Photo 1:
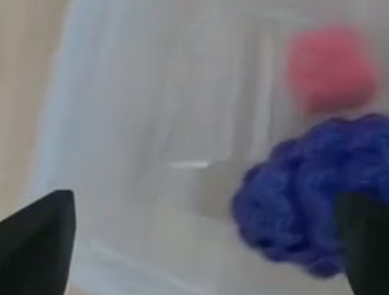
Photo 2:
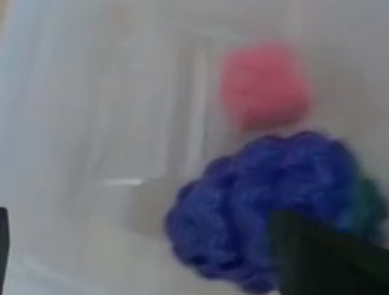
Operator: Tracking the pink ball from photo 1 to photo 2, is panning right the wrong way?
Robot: yes
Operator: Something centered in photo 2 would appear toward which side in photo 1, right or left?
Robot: right
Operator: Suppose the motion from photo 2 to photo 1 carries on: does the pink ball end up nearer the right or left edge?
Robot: right
